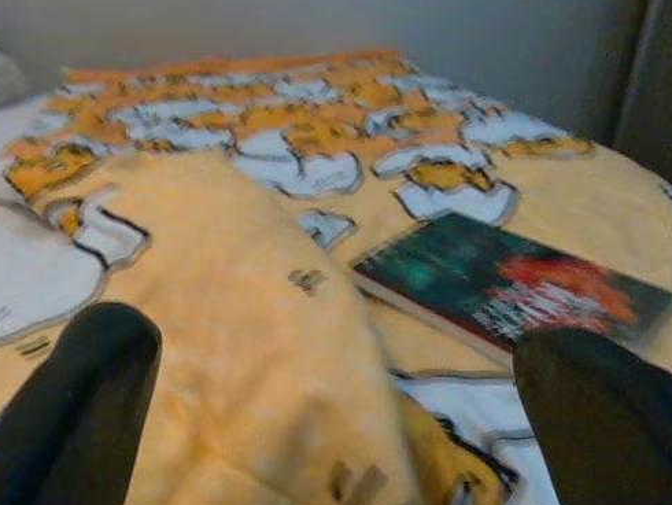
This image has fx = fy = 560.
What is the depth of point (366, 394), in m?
0.28
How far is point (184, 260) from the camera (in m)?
0.44
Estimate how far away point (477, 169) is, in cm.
64.2
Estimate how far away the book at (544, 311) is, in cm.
40.3
